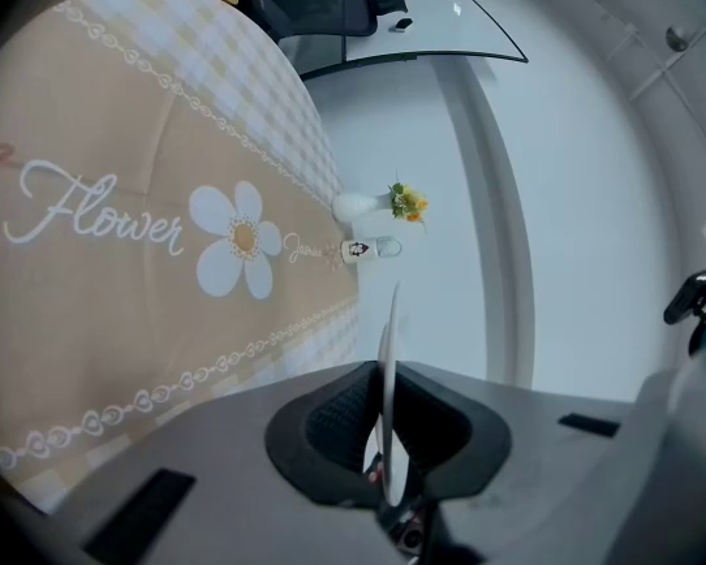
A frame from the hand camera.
1. Could you estimate how far the surface at (446,225) is from the camera (centimetres)? Just the number.
76.6
2. Could you estimate how far the surface at (352,108) is from the camera (centimetres)? Just the number.
87.3
3. Could you estimate how far the surface at (409,189) is from the camera (centimetres)? Just the number.
54.4
4. Could you estimate how far the surface at (283,268) is from the camera (centimetres)? Just the number.
35.7
5. Could you estimate how far the surface at (220,208) is from the camera (centimetres)? Just the number.
22.4
